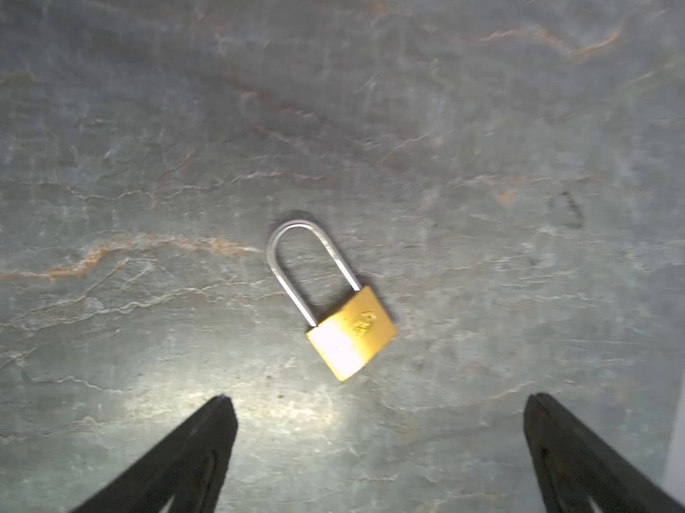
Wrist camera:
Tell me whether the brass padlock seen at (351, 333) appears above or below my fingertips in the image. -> In the image, the brass padlock seen at (351, 333) is above the fingertips.
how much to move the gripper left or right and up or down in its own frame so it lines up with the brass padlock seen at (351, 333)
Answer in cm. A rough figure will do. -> Left: 1 centimeter, down: 7 centimeters.
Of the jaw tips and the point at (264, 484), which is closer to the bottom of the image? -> The point at (264, 484) is closer to the bottom edge than the jaw tips.
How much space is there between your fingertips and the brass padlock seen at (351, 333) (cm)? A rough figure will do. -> Around 13 centimeters.
